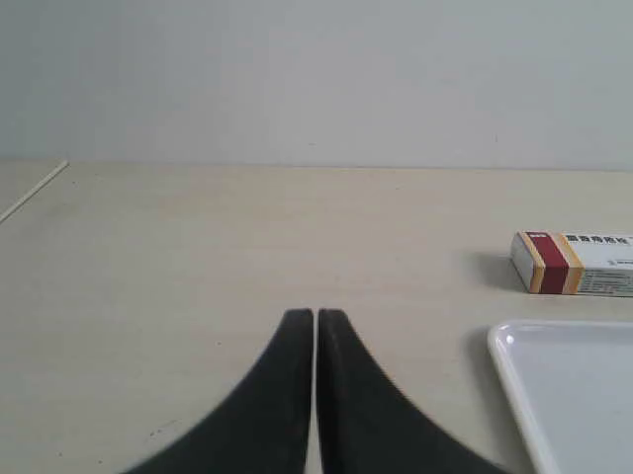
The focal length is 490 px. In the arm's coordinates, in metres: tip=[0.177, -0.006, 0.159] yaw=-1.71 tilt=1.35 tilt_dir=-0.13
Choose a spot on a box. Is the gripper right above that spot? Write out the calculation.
Box: pixel (575, 263)
Spot straight below the gripper: below the image
Gap right in the image ≈ 0.225 m
Gap up in the image ≈ 0.259 m
Image right, in the arm's axes = (cos(yaw), sin(yaw)) = (cos(-1.71), sin(-1.71)) = (-0.139, -0.990)
Image up, in the arm's axes = (-sin(yaw), cos(yaw)) = (0.990, -0.139)
Move = gap right × image right + gap up × image up = 0.225 × (-0.139, -0.990) + 0.259 × (0.990, -0.139) = (0.225, -0.259) m
New position = tip + move = (0.177, -0.006) + (0.225, -0.259) = (0.402, -0.265) m
Length of the move = √(0.225² + (-0.259)²) = 0.343 m
Lined up (within 0.02 m)? 0.343 ≥ 0.02, so no
